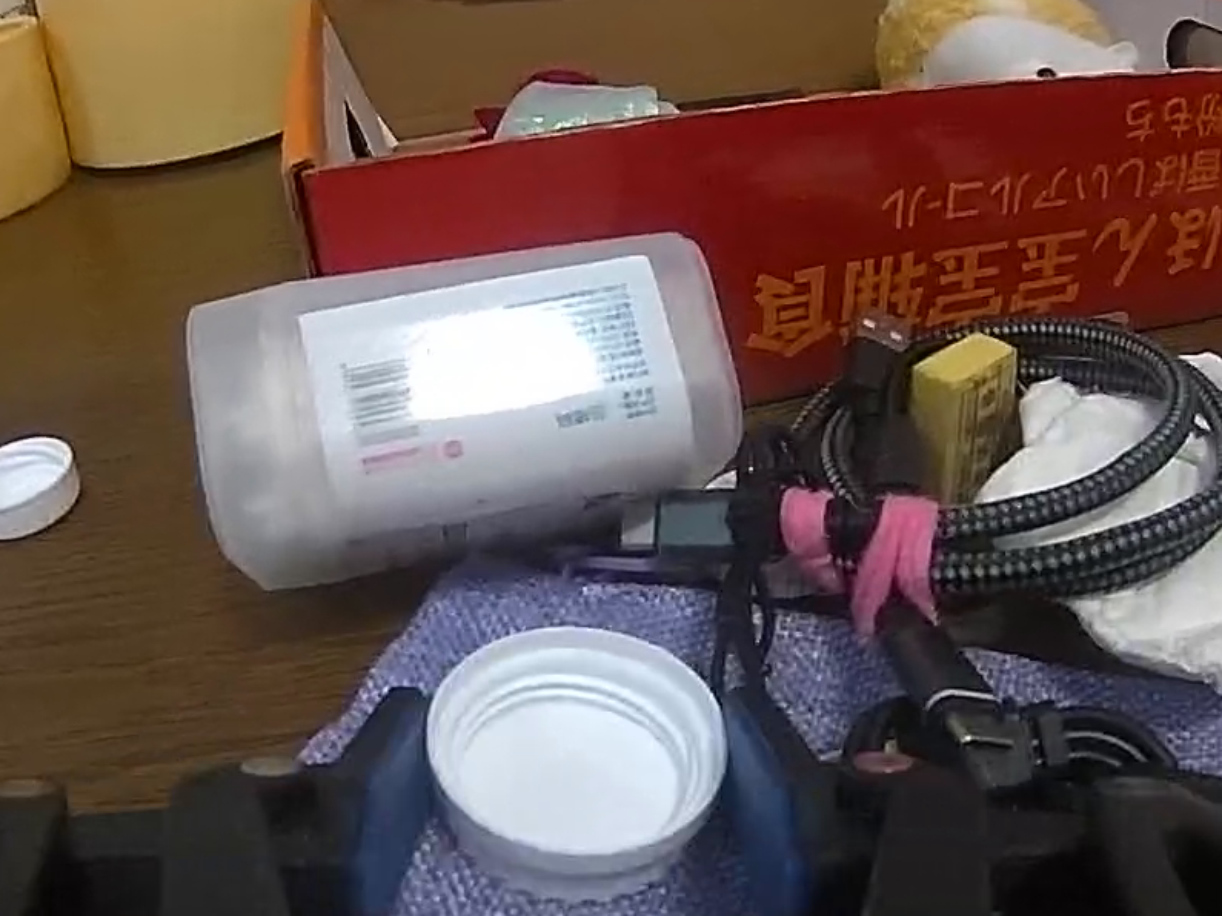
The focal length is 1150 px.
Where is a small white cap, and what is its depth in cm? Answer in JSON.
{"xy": [20, 489], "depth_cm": 24.3}
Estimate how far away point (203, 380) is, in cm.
16.5
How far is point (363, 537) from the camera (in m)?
0.170
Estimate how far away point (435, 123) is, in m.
0.428
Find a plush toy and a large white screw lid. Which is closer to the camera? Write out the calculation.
Plush toy: at (993, 25), depth ≈ 35.8 cm
Large white screw lid: at (574, 750), depth ≈ 13.6 cm
Comparison: 13.6 < 35.8
Closer to the camera: large white screw lid
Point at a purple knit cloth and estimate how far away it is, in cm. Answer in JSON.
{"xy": [1208, 723], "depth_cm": 15.5}
